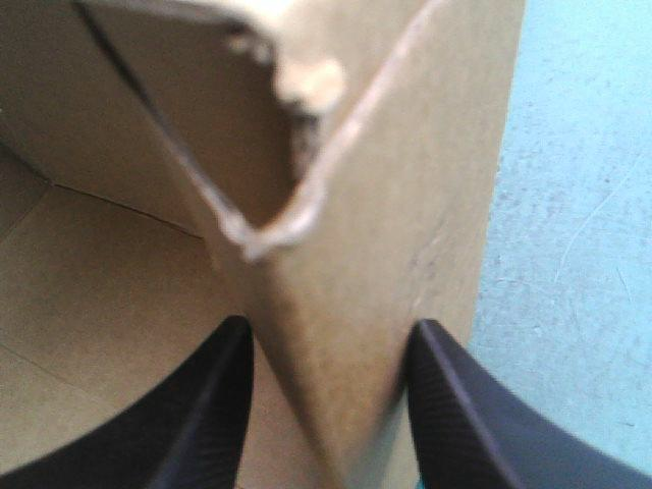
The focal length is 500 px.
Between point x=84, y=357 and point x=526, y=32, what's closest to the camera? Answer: Point x=84, y=357
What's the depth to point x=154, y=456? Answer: Approx. 65 millimetres
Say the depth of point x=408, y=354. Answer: Approx. 115 millimetres
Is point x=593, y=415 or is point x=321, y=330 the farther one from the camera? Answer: Point x=593, y=415
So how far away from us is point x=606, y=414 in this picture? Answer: Approx. 208 millimetres
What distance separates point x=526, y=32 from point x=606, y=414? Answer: Approx. 241 millimetres
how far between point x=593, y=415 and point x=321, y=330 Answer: Approx. 185 millimetres
